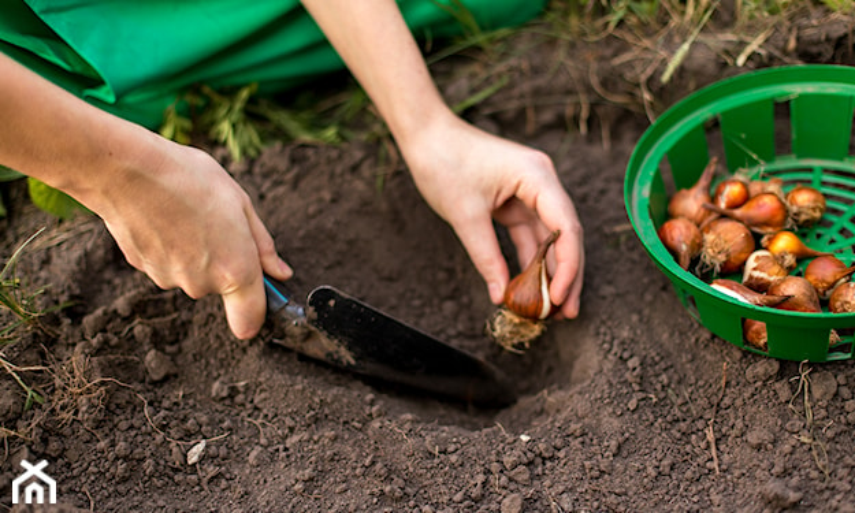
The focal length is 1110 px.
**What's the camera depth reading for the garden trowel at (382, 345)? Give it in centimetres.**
71.0 cm.

